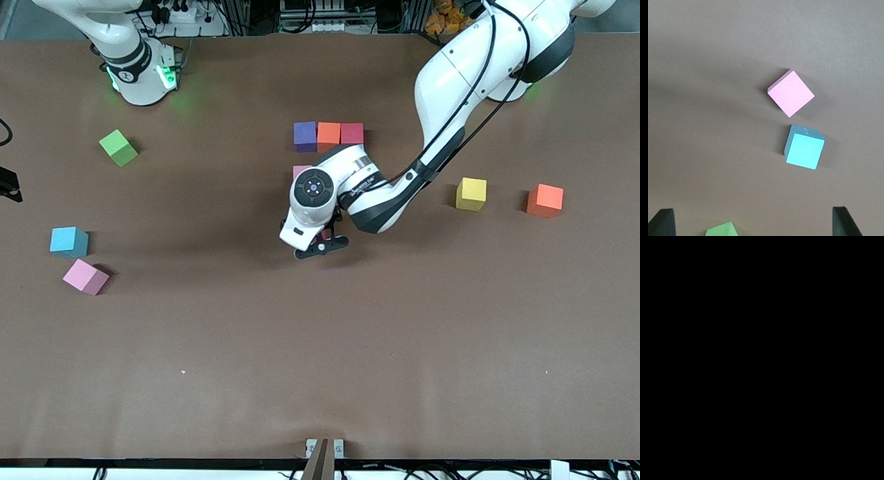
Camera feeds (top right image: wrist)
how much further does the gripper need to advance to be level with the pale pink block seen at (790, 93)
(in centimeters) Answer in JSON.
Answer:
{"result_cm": 31.3}
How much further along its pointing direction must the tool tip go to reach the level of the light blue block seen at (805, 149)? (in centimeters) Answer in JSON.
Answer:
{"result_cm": 33.0}
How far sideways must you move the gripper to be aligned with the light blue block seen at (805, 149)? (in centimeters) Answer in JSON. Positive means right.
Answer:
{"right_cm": 7.6}
